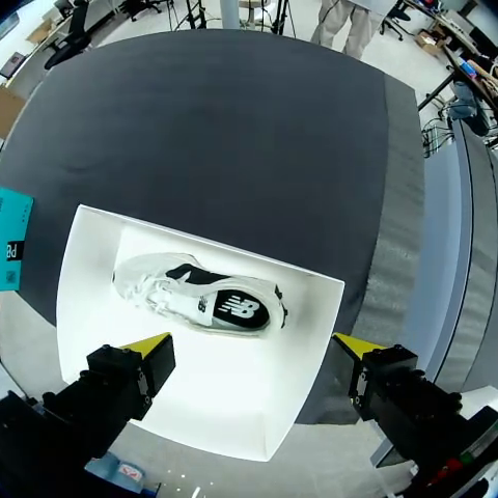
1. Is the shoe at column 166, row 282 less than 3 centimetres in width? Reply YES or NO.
NO
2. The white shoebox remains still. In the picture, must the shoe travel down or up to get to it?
down
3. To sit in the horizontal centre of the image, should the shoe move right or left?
right
